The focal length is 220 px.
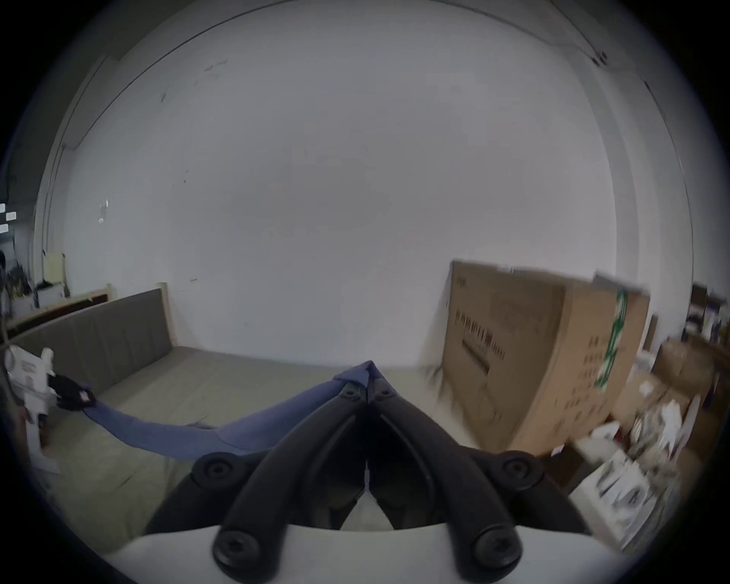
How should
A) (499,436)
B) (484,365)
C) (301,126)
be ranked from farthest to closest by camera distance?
1. (301,126)
2. (484,365)
3. (499,436)

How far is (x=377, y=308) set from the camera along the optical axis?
0.90m

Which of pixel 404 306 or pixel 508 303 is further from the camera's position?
pixel 404 306

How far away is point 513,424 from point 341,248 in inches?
32.05

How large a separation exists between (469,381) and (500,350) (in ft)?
0.68

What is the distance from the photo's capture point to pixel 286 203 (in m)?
0.82

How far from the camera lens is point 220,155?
0.77 m

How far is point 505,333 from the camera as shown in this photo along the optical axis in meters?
0.44

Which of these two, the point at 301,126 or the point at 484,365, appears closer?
the point at 484,365

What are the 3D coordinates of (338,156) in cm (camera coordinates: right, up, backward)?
(-10.9, 56.3, -78.2)

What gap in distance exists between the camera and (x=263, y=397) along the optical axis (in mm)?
661

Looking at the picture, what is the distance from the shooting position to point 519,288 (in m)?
0.40

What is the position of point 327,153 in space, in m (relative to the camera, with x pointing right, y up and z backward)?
(-0.155, 0.584, -0.778)

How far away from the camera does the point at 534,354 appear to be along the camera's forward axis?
0.33 meters

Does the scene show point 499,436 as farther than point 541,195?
No

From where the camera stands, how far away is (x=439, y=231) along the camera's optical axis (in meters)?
0.83

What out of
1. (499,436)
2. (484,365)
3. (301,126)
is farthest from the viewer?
(301,126)

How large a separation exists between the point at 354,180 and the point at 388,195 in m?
0.15

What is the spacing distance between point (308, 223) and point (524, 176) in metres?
1.04

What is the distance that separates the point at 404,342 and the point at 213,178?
121.6 cm

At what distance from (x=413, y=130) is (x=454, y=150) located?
0.20 m

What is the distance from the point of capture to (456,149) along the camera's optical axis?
759mm

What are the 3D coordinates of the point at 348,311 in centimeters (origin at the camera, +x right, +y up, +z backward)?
(-6.8, -8.0, -90.6)
